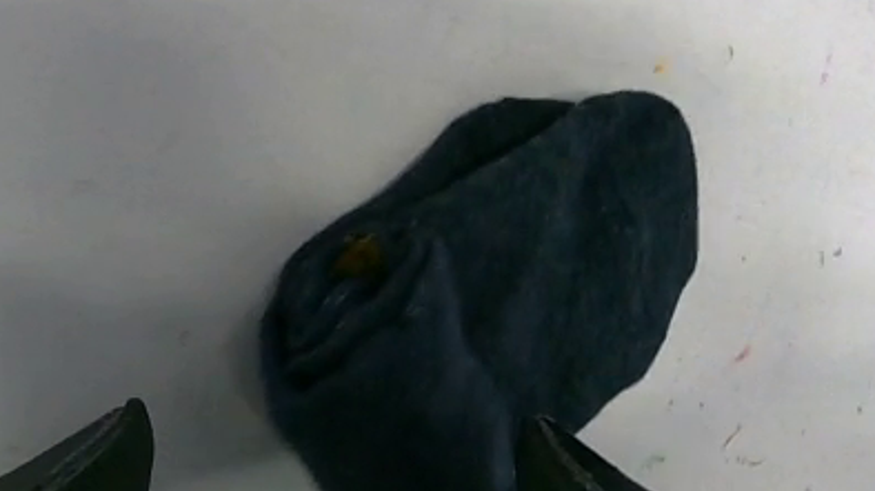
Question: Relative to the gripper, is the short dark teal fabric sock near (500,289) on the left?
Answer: no

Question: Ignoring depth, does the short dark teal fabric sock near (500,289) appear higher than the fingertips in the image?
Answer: yes

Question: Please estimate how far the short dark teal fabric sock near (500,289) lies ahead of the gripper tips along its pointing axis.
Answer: 35 millimeters

